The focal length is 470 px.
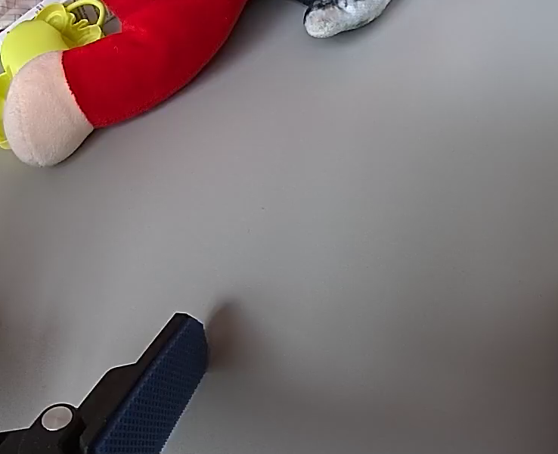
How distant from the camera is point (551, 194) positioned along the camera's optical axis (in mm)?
117

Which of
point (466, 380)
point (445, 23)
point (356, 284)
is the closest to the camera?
point (466, 380)

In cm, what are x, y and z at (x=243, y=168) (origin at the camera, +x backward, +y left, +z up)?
(-14.9, 1.2, 1.8)

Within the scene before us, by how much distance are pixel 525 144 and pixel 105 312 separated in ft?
0.46

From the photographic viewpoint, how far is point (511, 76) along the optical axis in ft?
0.48

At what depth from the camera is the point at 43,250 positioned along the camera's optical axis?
15.0 centimetres

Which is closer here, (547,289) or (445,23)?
(547,289)

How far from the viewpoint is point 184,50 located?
0.16 m

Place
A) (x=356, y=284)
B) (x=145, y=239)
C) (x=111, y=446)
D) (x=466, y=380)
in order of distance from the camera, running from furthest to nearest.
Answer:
(x=145, y=239) > (x=356, y=284) > (x=466, y=380) > (x=111, y=446)

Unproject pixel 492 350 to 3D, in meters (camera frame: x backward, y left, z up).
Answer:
(-0.100, -0.049, -0.031)

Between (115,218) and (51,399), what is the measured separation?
0.204ft

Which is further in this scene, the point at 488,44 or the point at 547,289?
the point at 488,44

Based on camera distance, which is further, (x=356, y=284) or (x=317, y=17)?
(x=317, y=17)

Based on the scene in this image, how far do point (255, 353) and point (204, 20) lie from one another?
0.12 meters

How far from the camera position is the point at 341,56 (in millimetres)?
170

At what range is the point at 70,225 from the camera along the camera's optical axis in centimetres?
15.4

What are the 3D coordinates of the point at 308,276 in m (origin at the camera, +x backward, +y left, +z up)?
(-0.123, -0.008, -0.013)

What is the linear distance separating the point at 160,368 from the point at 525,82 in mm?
148

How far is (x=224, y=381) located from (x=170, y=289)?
0.03m

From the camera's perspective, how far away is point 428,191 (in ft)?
0.42

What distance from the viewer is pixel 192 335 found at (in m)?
0.11

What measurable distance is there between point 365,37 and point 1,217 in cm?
16.6

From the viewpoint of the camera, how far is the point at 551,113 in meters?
0.13
